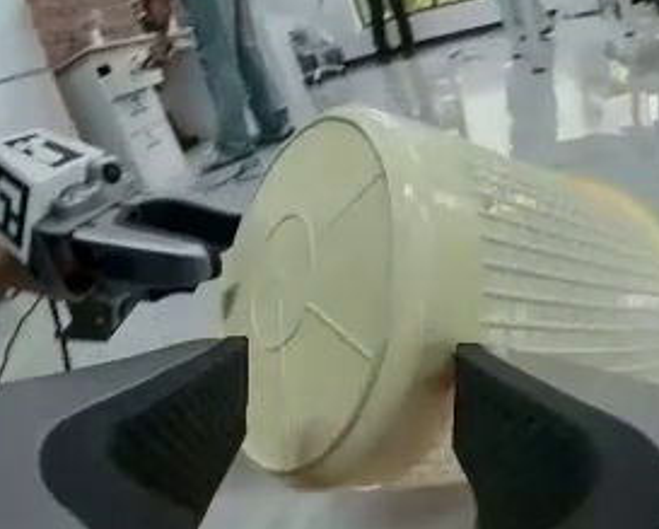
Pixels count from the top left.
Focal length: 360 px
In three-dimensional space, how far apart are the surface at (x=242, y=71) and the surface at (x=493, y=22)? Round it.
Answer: 3.2 metres
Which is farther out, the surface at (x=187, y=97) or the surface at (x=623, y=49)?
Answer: The surface at (x=187, y=97)
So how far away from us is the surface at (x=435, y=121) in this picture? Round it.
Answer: 1.2 metres
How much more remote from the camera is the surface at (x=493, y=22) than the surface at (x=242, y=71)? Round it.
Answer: 1.7 metres
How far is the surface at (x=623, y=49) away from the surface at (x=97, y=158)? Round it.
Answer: 2.1 metres
